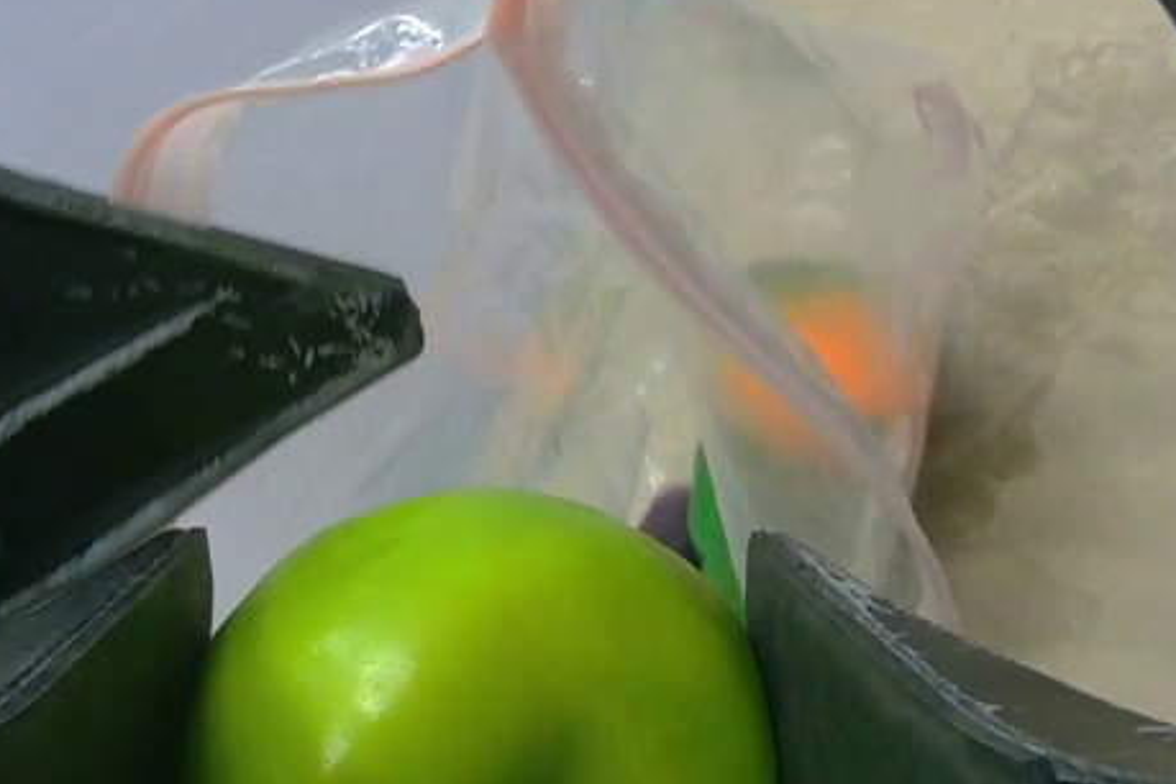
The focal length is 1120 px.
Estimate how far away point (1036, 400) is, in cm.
35.5
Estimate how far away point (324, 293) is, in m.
0.177
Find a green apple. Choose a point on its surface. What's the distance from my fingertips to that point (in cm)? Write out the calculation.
Where the fingertips would meet: at (483, 560), depth ≈ 14.6 cm
Green apple: at (485, 708), depth ≈ 11.7 cm
Ahead = object depth − fingertip depth = 11.7 − 14.6 = -2.9 cm
Right of the fingertips ≈ 0.1 cm
Down from the fingertips ≈ 0.9 cm
Total distance = √(ahead² + right² + down²) = √((-2.9)² + 0.1² + 0.9²) = 3.0 cm
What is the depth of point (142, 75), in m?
0.526
